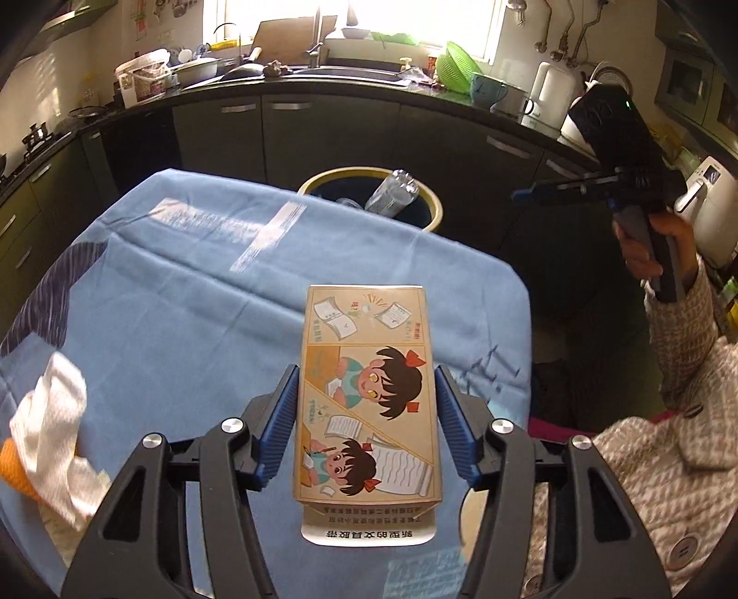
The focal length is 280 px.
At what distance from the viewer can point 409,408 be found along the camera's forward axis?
102 mm

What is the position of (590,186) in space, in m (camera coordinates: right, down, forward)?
(0.147, -0.076, 0.132)

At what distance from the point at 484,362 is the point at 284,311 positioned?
0.556ft

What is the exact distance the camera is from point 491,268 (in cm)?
28.9

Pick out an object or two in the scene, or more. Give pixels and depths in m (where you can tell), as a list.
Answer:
- tan cardboard box (366, 392): 0.107 m
- blue tablecloth (185, 287): 0.227 m
- bin (432, 203): 0.448 m
- crumpled white paper towel (50, 414)

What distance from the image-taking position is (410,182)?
1.528 feet

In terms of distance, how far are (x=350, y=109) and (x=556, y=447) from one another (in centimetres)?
79.9

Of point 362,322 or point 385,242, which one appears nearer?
point 362,322

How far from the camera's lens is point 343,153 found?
74.1 centimetres

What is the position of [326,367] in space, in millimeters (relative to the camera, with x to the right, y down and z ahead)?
(-16, 26, 112)

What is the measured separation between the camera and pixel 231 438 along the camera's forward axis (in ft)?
0.22

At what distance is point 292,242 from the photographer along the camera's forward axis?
0.912ft

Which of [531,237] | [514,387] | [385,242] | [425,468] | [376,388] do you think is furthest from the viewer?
[531,237]

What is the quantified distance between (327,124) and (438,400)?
2.598 feet

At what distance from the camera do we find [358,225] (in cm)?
30.5

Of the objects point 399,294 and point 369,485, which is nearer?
point 369,485

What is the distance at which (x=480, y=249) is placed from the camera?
900 mm

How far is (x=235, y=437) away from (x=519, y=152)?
812 millimetres
